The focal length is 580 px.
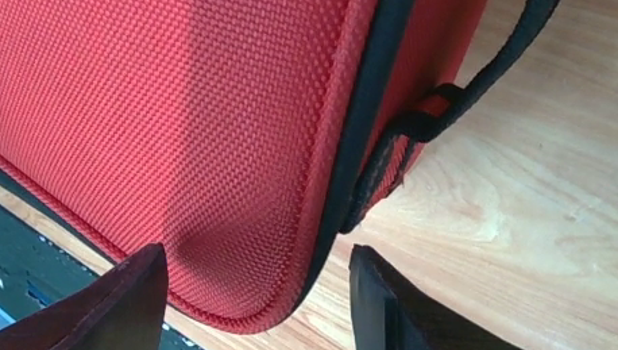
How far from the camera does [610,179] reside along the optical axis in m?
0.188

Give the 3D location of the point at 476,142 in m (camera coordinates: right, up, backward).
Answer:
(0.059, 0.011, -0.207)

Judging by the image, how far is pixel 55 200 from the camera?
18.7 centimetres

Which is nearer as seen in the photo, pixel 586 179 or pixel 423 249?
pixel 586 179

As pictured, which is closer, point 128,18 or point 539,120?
point 128,18

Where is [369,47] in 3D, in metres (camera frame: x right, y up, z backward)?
(0.010, 0.022, -0.101)

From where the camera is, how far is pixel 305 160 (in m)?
0.116

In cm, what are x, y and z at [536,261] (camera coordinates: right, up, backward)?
(8.2, -3.1, -21.3)

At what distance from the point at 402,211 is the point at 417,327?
0.148m

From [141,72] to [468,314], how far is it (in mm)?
169

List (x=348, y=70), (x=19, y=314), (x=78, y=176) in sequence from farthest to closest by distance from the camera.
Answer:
(x=19, y=314) → (x=78, y=176) → (x=348, y=70)

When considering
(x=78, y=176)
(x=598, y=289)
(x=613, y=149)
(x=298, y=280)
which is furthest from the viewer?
(x=598, y=289)

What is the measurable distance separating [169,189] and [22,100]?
0.192ft

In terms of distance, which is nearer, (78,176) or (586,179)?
(78,176)

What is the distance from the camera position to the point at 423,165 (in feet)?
0.727

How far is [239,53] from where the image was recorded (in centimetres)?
11.1

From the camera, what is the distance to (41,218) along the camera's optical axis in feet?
1.300

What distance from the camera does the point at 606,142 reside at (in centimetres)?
18.5

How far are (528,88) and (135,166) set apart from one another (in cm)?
12.6

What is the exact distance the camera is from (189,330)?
35.1 cm

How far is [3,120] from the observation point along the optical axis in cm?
17.4

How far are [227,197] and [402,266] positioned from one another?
0.436ft

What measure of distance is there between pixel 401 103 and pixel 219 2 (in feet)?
0.161
